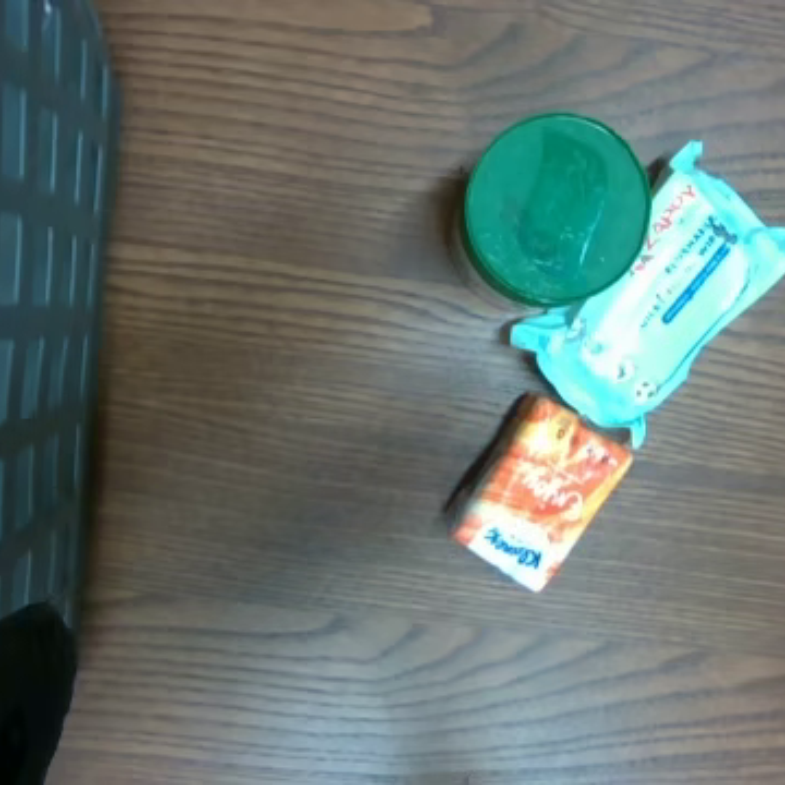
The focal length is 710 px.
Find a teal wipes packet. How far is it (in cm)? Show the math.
Location: (613, 345)
Opposite edges: (565, 400), (738, 196)
Size in the image = √((738 - 565)² + (400 - 196)²) = 267 px
Real size ≈ 11.8 cm
Depth = focal length · real size / size in the image = 710 · 11.8 / 267 = 31.4 cm
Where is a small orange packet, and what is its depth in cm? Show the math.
Location: (557, 467)
Opposite edges: (490, 560), (581, 424)
Size in the image = √((581 - 490)² + (560 - 424)²) = 164 px
Real size ≈ 7.1 cm
Depth = focal length · real size / size in the image = 710 · 7.1 / 164 = 30.7 cm
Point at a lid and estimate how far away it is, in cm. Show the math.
Location: (557, 221)
Opposite edges: (556, 114), (556, 304)
Size in the image = 304 - 114 = 190 px
Real size ≈ 6.4 cm
Depth = focal length · real size / size in the image = 710 · 6.4 / 190 = 23.9 cm
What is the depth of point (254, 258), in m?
0.32
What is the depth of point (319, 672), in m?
0.34
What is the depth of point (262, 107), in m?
0.32
